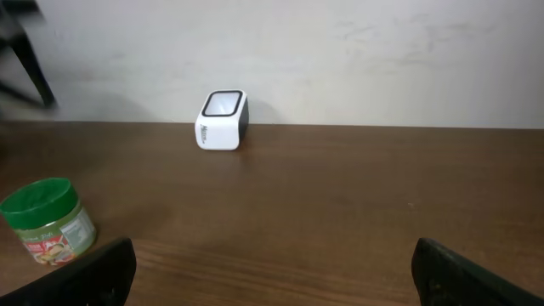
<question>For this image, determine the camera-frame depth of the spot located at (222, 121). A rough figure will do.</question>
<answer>53 cm</answer>
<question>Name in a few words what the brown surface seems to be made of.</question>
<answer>Dark brown wood</answer>
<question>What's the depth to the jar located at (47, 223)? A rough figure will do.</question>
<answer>29 cm</answer>
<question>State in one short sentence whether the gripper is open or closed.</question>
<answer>The gripper is open.</answer>
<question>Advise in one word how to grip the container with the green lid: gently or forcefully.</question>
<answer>Gently</answer>
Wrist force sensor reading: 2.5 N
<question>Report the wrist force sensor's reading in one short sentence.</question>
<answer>The wrist force sensor reads 2.5 N.</answer>
